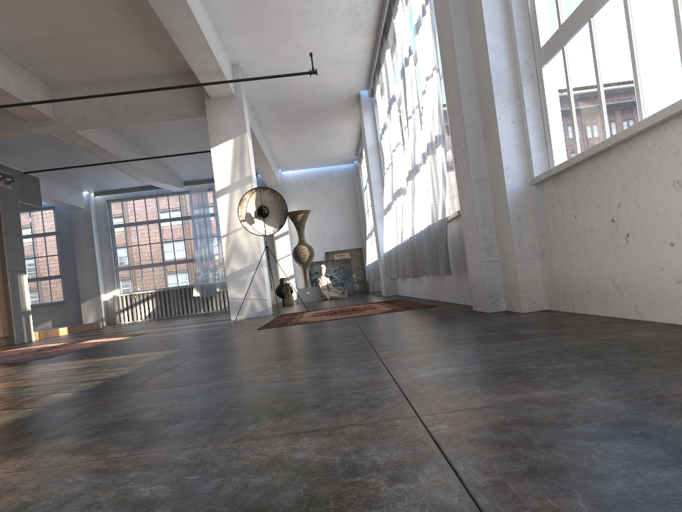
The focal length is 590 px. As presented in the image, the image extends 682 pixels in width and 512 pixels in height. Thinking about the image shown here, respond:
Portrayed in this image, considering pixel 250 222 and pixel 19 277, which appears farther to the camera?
pixel 19 277

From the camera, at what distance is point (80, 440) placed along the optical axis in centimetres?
164

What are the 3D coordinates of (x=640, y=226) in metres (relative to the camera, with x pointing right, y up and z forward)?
(1.23, 0.19, 2.65)

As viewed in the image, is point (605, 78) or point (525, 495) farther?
point (605, 78)

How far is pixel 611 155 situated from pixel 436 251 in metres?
2.88

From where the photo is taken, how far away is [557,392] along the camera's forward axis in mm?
1497

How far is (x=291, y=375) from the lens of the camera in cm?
240

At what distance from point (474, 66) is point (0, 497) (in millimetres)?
3999

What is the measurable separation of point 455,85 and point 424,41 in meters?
1.61

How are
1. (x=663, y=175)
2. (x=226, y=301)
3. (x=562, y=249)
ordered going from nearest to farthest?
(x=663, y=175) → (x=562, y=249) → (x=226, y=301)

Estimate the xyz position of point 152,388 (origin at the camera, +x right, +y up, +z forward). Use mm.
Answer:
(-915, -511, 2525)

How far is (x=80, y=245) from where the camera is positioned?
17.4 m

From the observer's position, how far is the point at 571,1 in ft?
10.8

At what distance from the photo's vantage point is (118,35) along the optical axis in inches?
307

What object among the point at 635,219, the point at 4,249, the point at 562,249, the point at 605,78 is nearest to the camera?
the point at 635,219

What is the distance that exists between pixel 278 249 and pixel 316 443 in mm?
16623

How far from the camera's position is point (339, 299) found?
14014mm

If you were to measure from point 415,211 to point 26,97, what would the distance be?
5.94 m

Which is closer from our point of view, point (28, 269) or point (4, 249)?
point (4, 249)

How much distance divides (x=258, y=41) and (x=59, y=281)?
1243 centimetres

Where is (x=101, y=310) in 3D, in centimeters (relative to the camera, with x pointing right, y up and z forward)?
(-778, -122, 1736)

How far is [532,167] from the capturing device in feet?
12.8

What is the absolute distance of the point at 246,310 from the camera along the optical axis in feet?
30.0
